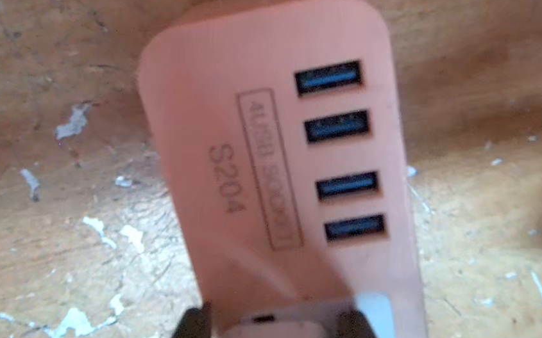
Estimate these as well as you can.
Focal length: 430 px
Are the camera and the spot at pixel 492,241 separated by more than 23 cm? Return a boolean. false
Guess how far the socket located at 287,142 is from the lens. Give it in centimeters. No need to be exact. It's roughly 8 cm from the lens.
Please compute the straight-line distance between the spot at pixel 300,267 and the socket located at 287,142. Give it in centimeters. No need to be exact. It's about 3 cm.
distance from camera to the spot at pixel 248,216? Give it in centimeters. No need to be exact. The spot at pixel 248,216 sits about 9 cm away.
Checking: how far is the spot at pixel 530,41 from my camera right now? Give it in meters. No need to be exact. Depth: 0.12 m.
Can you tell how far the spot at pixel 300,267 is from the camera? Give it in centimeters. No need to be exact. Close to 9 cm.
